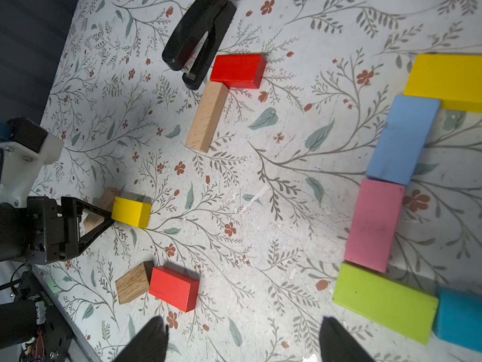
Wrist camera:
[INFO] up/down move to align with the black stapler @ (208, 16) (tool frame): 0.14 m up
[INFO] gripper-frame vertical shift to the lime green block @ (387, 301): 0.04 m down
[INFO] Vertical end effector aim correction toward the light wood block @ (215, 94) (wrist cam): Up
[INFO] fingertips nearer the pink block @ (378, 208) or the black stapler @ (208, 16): The pink block
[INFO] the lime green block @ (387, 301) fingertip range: 0.12 m
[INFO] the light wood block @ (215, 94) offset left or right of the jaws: 0.04 m to the left
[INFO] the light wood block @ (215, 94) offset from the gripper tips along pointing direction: 0.22 m
